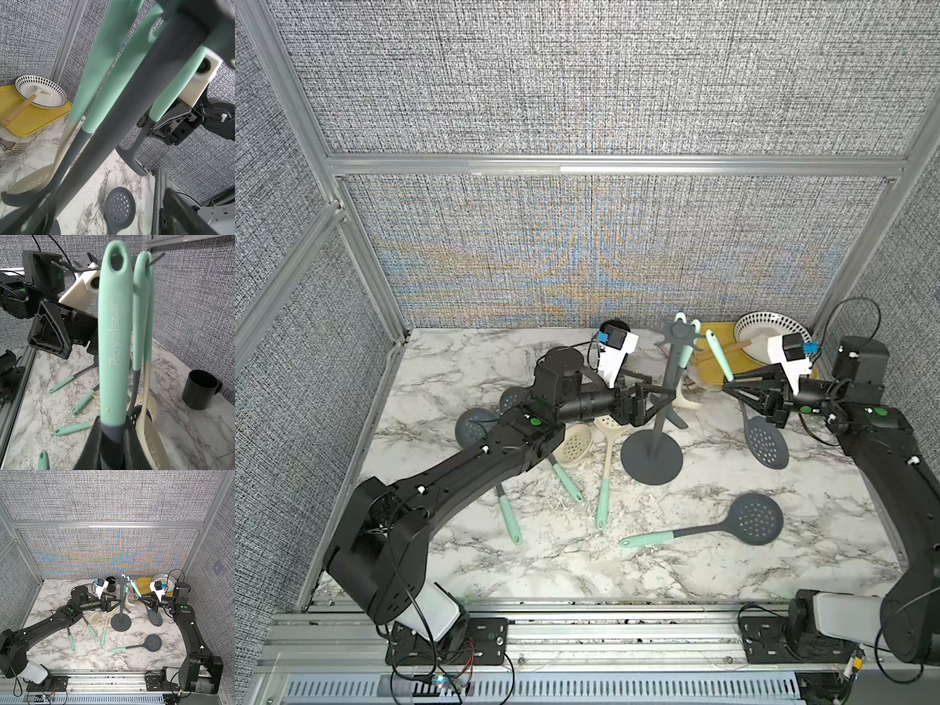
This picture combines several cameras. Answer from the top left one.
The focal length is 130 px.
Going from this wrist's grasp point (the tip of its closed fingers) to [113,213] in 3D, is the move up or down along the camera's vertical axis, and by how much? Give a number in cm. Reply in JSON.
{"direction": "down", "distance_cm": 20.8}

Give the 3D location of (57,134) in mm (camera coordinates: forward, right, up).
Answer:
(464, -220, -58)

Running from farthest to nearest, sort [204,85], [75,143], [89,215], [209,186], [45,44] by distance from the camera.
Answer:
[209,186], [45,44], [89,215], [204,85], [75,143]

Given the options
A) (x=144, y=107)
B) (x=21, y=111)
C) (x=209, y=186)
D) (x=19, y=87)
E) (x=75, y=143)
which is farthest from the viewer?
(x=209, y=186)

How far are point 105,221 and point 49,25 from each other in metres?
0.668

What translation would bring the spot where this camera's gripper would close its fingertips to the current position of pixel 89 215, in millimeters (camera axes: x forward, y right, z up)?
(250, -68, -196)

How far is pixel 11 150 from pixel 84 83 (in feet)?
1.216

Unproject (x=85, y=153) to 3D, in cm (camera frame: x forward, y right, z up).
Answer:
(10.7, -2.7, -2.9)

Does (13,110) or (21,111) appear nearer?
(21,111)

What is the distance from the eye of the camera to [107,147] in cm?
9.9

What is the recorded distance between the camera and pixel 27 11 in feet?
1.333

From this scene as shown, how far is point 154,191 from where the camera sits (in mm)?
561

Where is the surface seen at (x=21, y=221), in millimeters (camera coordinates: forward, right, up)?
(60, -47, -47)

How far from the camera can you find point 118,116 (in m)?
0.087

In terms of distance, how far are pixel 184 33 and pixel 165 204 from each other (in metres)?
0.097

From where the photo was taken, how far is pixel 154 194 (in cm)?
54.5

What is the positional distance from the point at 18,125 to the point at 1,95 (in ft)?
0.429

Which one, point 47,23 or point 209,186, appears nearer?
point 47,23

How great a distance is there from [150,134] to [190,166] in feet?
1.853

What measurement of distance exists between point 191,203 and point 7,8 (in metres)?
0.961

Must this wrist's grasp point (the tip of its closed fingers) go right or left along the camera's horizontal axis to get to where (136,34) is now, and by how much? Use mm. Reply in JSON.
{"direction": "right", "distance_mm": 20}

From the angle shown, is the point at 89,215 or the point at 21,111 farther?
the point at 21,111

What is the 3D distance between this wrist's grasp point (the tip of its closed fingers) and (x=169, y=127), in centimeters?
16.1

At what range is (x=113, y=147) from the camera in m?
0.101

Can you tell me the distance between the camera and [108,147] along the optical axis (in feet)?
0.324

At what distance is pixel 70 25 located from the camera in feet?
1.875

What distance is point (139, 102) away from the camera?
0.265ft
